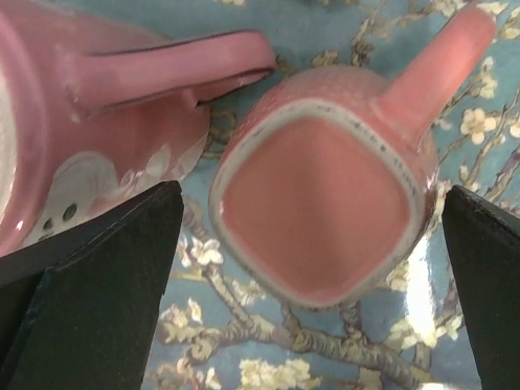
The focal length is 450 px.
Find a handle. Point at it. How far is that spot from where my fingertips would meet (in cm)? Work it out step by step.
Where the fingertips would meet: at (307, 197), depth ≈ 14.9 cm
Handle: at (422, 90), depth ≈ 13.3 cm
Forward = object depth - fingertip depth = 13.3 - 14.9 = -1.6 cm
Right of the fingertips ≈ 3.4 cm
Down from the fingertips ≈ -3.3 cm
Straight-line distance = √(forward² + right² + down²) = √((-1.6)² + 3.4² + (-3.3)²) = 5.0 cm
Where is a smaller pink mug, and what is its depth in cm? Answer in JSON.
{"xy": [326, 185], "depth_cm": 11.4}
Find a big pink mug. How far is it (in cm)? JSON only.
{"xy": [34, 114], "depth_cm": 11.3}
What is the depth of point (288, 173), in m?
0.116
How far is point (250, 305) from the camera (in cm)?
23.0
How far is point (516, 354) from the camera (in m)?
0.096
